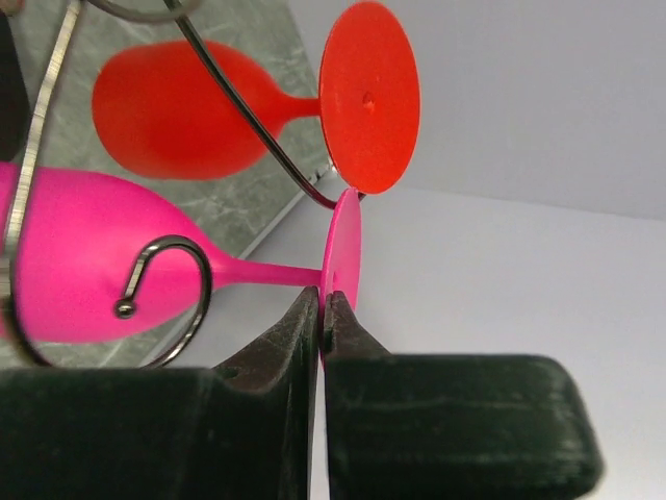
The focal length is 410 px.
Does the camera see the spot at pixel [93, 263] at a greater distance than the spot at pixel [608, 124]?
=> No.
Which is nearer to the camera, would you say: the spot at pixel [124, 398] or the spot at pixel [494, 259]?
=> That would be the spot at pixel [124, 398].
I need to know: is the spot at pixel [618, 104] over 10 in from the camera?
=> Yes.
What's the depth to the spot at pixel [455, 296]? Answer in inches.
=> Roughly 18.1 in.
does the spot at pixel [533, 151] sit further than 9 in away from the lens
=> Yes.
